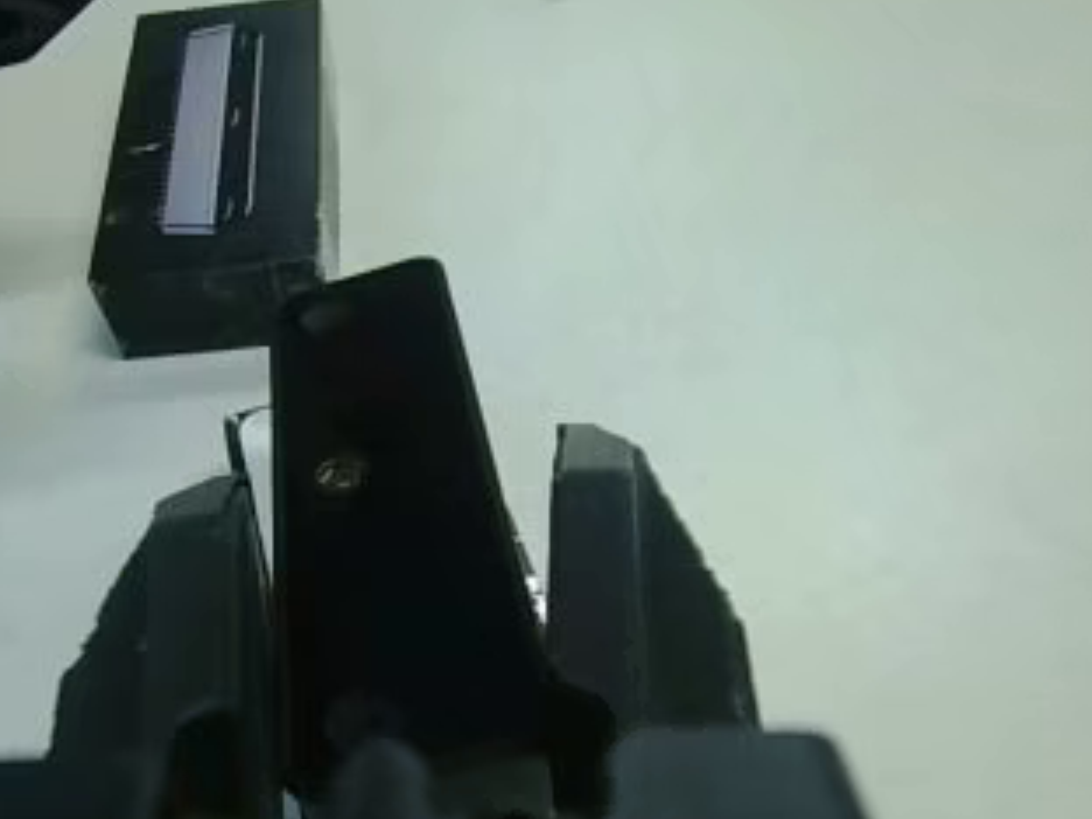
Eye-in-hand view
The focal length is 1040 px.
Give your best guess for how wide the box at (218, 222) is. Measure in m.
roughly 0.057 metres
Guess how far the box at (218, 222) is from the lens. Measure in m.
Its depth is about 0.246 metres.
